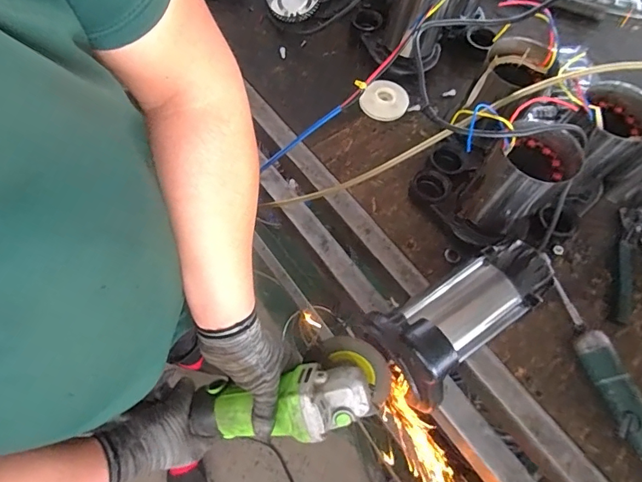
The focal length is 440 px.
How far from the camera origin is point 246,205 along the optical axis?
0.393m

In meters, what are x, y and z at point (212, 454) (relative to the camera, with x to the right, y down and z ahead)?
(-0.308, 0.592, 1.241)

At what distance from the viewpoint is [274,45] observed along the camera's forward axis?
794 millimetres

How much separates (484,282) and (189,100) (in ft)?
1.347

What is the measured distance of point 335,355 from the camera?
0.544m

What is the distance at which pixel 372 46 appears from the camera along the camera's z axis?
2.528ft

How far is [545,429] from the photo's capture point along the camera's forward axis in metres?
0.576

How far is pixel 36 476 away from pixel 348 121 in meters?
0.623

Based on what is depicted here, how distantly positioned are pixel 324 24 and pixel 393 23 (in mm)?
129

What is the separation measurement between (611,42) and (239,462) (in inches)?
51.41

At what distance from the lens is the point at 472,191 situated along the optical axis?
26.46 inches

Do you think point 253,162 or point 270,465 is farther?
point 270,465

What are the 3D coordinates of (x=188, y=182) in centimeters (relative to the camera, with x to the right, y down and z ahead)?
(-11.0, -4.8, 35.0)

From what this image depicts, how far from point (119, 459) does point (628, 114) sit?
0.750 m

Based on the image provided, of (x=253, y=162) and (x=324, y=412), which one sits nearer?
(x=253, y=162)

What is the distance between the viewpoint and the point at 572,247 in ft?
2.244

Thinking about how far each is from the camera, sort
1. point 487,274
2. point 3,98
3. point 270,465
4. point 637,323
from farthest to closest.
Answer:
point 270,465
point 637,323
point 487,274
point 3,98

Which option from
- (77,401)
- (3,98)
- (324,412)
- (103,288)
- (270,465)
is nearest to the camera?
(3,98)

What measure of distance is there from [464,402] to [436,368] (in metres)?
0.165

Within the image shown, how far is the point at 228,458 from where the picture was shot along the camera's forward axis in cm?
124.0

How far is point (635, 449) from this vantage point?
0.560 m

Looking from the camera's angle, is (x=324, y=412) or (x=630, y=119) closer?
(x=324, y=412)

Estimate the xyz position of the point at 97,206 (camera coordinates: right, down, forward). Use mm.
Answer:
(-140, -22, 260)
